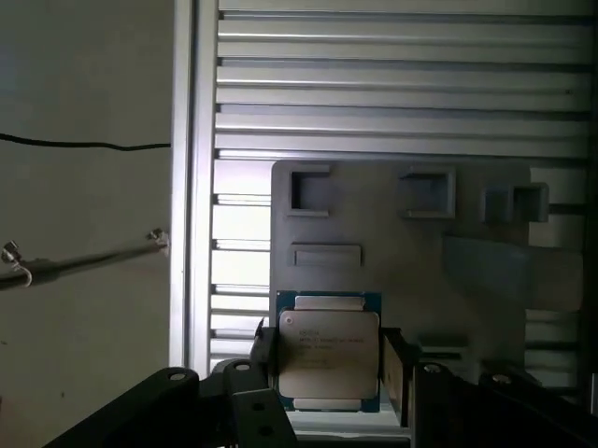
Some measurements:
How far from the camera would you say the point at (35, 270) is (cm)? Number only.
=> 42.6
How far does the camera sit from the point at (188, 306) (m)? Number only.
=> 0.328
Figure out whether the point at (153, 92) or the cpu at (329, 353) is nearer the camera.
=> cpu at (329, 353)
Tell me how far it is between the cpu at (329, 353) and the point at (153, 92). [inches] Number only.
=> 47.2
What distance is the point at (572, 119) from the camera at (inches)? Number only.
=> 12.2
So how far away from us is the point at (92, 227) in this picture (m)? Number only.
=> 1.173
